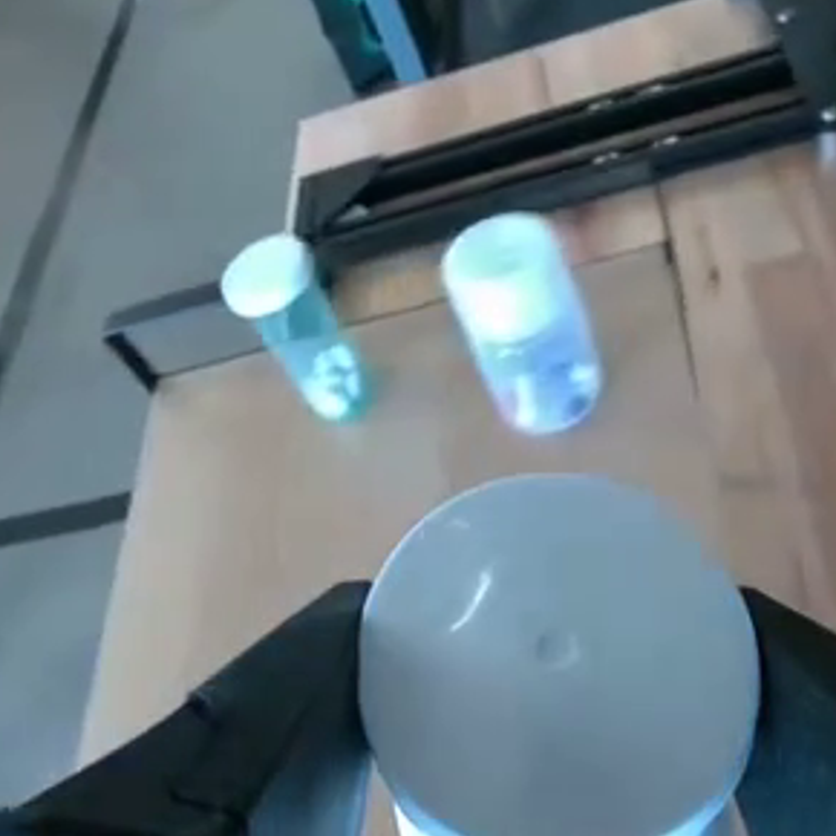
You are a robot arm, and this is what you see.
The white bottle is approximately thirty-five millimetres in width.
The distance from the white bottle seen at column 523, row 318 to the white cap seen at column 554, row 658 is one hundred seventy-four millimetres.
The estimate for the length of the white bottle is sixty-seven millimetres.
